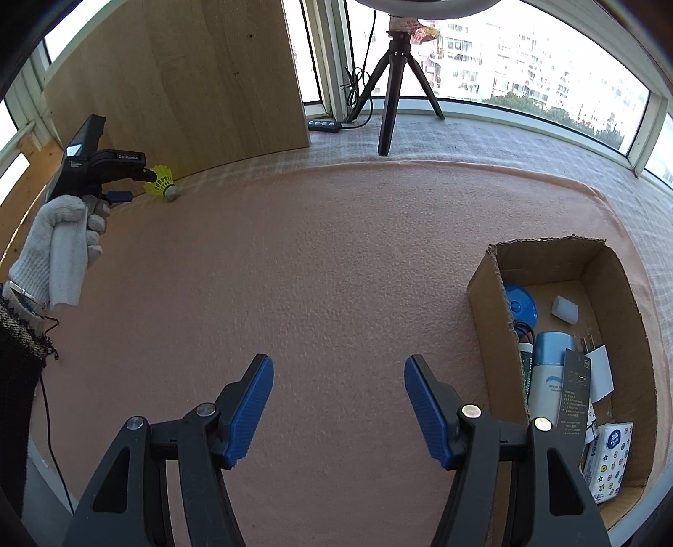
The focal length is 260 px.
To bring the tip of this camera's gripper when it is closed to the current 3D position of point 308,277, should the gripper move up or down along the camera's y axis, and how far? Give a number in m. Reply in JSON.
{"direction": "up", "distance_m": 0.050}

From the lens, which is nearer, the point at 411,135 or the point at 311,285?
the point at 311,285

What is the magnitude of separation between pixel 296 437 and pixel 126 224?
473 millimetres

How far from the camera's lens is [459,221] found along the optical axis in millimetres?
253

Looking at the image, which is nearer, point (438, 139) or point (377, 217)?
point (377, 217)

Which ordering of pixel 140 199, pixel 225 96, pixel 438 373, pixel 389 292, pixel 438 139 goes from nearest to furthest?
pixel 438 373, pixel 389 292, pixel 225 96, pixel 438 139, pixel 140 199

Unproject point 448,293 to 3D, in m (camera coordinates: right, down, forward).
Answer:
(0.098, 0.002, 0.217)

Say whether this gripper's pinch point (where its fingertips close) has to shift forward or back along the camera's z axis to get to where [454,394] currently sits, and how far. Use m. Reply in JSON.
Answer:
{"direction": "back", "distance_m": 0.048}

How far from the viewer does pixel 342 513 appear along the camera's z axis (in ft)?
0.467

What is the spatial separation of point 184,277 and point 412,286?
250 mm

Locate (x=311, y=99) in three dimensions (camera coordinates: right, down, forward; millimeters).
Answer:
(-51, -374, 401)

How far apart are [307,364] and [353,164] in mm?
257

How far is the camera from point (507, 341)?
0.449 feet

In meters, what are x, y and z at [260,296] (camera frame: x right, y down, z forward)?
(-0.073, 0.005, 0.240)

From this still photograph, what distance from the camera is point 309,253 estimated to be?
0.257 metres

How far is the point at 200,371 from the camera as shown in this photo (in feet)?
0.692

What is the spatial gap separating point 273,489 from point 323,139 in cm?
45.8

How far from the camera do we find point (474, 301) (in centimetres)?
19.5

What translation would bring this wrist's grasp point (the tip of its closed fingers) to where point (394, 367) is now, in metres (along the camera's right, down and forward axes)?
(0.044, 0.023, 0.065)

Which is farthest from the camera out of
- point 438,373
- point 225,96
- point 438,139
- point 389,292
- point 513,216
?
point 438,139

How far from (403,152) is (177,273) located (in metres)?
0.346

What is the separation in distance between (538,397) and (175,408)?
311 mm

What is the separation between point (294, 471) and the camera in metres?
0.163

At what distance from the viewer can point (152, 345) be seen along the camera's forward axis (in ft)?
0.755

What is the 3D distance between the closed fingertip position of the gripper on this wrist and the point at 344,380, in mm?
73

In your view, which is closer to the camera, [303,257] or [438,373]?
[438,373]

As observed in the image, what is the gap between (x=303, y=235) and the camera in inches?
10.60
